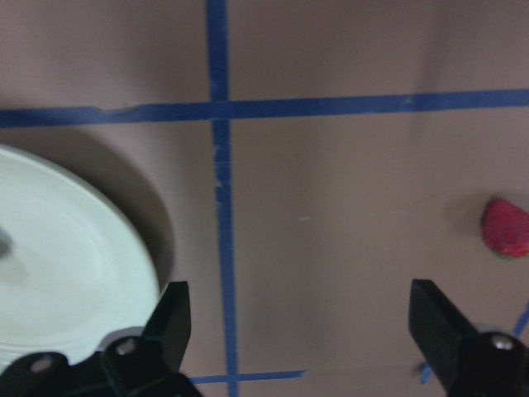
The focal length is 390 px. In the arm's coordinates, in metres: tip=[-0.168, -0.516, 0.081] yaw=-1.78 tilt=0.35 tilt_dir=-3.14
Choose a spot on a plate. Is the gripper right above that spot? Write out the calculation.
Plate: at (78, 276)
Spot straight below the gripper: (282, 190)
Offset right in the image ~ -0.131 m
Offset up in the image ~ -0.052 m
Image right, in the arm's axes = (cos(yaw), sin(yaw)) = (cos(-1.78), sin(-1.78)) = (-0.208, -0.978)
Image up, in the arm's axes = (-sin(yaw), cos(yaw)) = (0.978, -0.208)
Move = offset right * image right + offset up * image up = -0.131 * (-0.208, -0.978) + (-0.052) * (0.978, -0.208) = (-0.024, 0.139) m
New position = tip + move = (-0.168, -0.516) + (-0.024, 0.139) = (-0.192, -0.377) m
Distance to move = sqrt((-0.024)**2 + 0.139**2) = 0.141 m
Lined up (within 0.02 m)? 0.141 >= 0.02, so no
